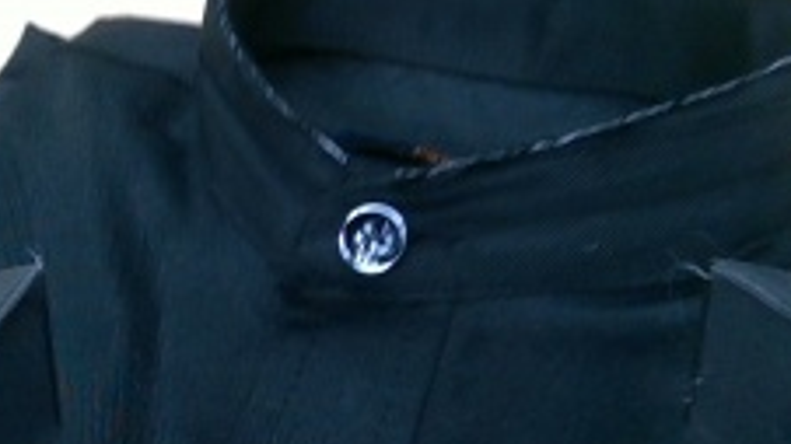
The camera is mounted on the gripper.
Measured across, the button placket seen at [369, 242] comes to 11 millimeters.
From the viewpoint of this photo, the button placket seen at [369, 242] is 124 millimeters away.
